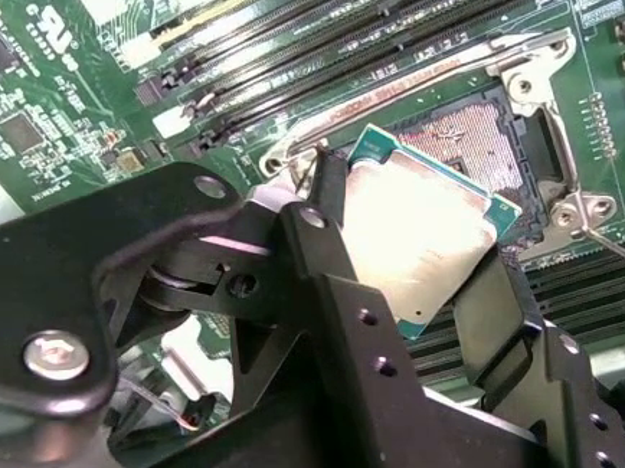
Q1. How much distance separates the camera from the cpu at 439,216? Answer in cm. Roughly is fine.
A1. about 14 cm

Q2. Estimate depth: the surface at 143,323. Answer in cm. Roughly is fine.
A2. about 10 cm

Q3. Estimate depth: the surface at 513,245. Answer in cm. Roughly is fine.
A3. about 19 cm

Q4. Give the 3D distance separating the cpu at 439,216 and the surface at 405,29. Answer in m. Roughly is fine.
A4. about 0.06 m

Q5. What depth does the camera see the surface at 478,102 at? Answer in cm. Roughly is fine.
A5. about 17 cm

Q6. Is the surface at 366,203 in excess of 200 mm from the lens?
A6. no

